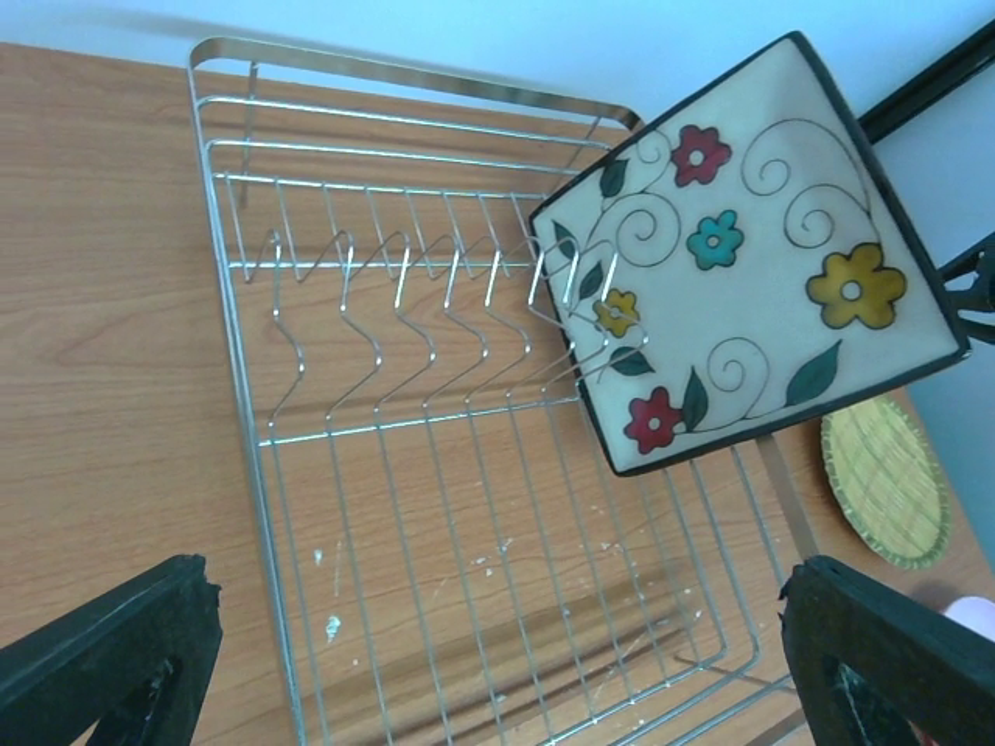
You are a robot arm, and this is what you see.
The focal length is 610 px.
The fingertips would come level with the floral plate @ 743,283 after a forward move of 11 inches.
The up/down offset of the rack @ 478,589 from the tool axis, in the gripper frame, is 8 inches down.
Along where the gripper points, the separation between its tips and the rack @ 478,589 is 8 inches.
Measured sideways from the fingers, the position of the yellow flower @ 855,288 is 8 inches right.
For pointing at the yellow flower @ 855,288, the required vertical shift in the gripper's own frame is down.
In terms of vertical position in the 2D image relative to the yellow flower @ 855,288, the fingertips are further down.
